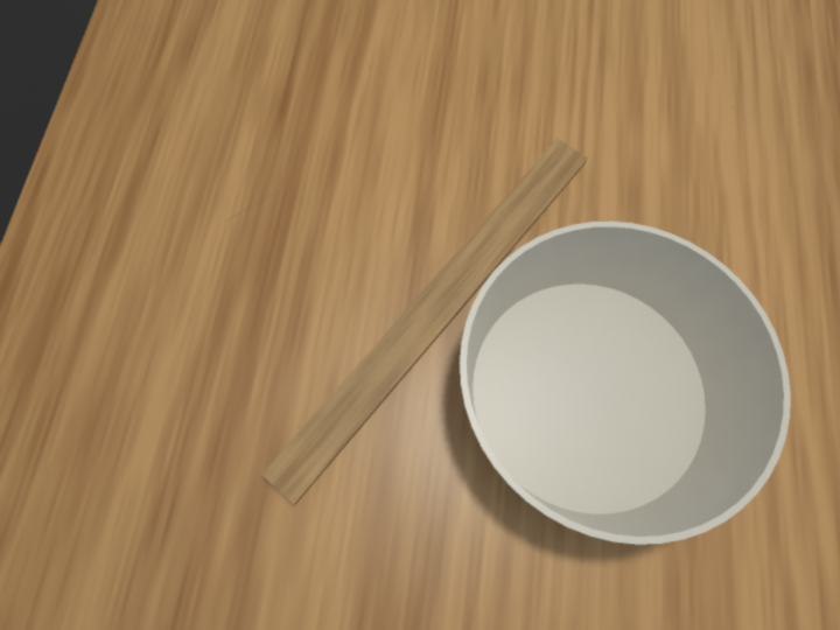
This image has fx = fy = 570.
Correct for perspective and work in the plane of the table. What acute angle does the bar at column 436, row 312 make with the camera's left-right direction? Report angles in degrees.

50°

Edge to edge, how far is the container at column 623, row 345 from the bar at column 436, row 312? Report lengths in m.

0.015 metres

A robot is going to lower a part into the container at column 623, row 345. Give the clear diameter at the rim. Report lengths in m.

0.124 metres

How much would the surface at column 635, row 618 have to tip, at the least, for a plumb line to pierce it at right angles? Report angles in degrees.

0°

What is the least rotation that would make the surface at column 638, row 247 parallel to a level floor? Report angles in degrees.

83°

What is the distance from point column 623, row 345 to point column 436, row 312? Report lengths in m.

0.093 metres

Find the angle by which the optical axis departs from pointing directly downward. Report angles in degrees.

18°

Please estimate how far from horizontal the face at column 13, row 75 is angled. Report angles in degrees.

90°

